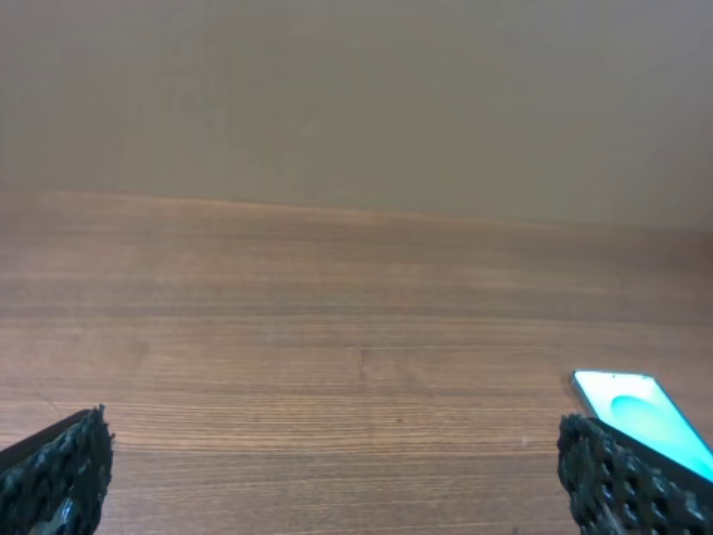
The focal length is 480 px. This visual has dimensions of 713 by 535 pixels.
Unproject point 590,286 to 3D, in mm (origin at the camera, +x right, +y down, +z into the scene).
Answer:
(258, 21, 534)

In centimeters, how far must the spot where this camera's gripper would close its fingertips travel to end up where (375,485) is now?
21.3

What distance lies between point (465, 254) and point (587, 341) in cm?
16.8

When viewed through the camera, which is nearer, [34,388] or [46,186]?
[34,388]

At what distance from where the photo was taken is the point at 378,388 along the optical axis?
355mm

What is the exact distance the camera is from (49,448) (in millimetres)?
75

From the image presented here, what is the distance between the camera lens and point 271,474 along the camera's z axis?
11.08 inches

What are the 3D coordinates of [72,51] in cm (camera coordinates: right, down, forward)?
(-30.8, -23.4, 51.0)

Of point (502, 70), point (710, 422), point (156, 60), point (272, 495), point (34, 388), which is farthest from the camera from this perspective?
point (502, 70)

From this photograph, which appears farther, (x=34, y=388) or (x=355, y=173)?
(x=355, y=173)

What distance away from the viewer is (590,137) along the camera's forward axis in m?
0.62

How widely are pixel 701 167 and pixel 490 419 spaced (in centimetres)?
55.6

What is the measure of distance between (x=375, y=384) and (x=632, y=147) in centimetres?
51.0

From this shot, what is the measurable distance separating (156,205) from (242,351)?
28.7 cm

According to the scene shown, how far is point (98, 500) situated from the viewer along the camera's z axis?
9.0cm

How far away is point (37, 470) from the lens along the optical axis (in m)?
0.07

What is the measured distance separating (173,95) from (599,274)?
1.745ft

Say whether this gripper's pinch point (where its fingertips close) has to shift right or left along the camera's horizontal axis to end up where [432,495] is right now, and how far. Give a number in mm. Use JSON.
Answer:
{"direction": "right", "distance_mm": 48}

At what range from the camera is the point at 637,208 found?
2.264 ft

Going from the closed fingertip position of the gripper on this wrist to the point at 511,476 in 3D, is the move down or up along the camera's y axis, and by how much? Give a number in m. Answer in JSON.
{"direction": "down", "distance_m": 0.097}

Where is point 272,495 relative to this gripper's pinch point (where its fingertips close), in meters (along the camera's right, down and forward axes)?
(-0.044, 0.095, 0.175)

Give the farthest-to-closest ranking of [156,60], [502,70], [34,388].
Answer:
[502,70] > [156,60] > [34,388]

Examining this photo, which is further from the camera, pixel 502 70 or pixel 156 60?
pixel 502 70

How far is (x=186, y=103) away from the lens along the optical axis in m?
0.55

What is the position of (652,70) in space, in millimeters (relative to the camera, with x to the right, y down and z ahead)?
(360, -239, 589)

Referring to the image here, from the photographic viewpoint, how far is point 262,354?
1.219 feet

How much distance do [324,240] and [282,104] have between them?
16.8 cm
